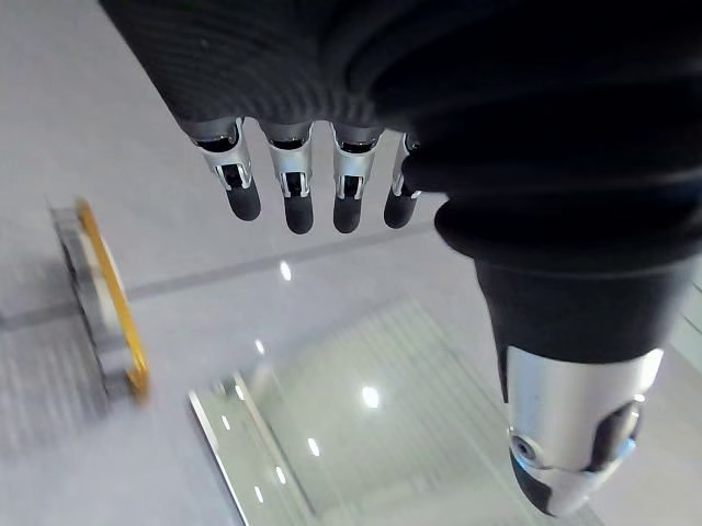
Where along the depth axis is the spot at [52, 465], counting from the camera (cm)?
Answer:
It's roughly 39.0 centimetres from the lens.
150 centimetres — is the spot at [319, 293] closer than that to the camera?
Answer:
yes
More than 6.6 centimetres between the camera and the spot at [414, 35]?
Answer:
no
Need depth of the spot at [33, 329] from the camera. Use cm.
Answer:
Maybe 48.5 centimetres.
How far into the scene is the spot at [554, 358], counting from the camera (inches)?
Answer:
The camera is 4.8 inches from the spot at [554, 358].
